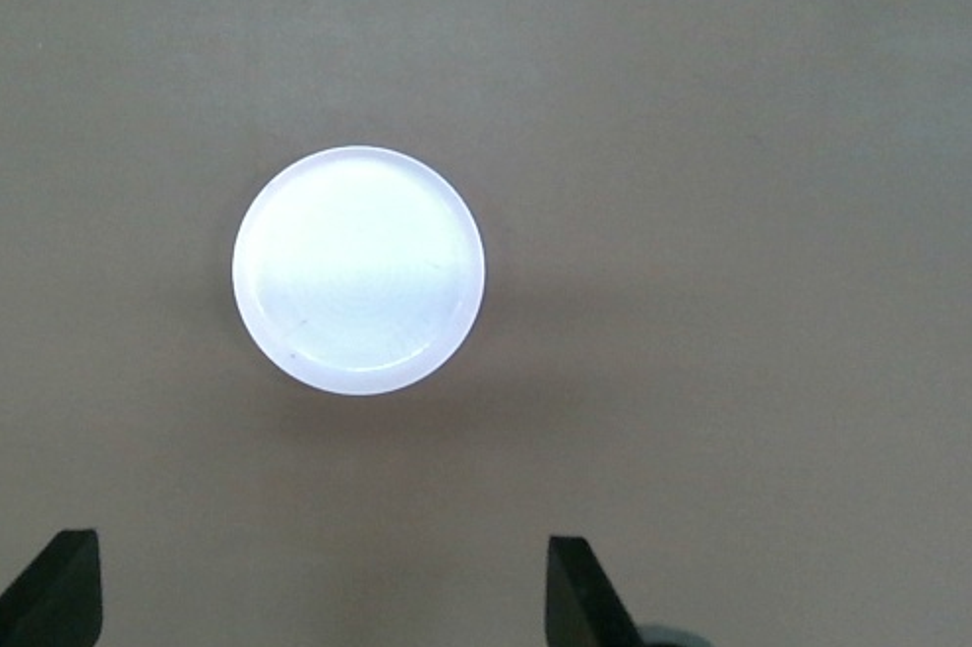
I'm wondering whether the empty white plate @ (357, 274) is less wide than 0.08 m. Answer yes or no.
no

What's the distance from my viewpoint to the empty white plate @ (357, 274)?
56.7 cm

